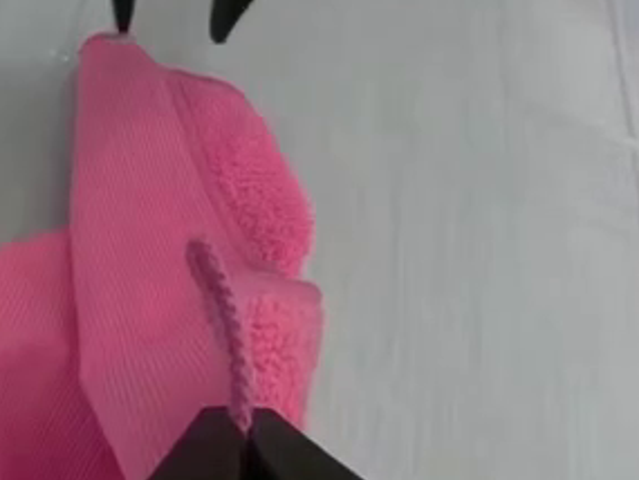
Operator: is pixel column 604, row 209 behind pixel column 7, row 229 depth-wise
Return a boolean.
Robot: true
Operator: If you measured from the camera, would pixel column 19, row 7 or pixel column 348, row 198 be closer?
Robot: pixel column 19, row 7
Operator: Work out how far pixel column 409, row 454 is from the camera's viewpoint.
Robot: 31.7 cm
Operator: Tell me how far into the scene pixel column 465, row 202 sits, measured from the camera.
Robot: 39.6 cm
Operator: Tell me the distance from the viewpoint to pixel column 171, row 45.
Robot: 33.1 cm
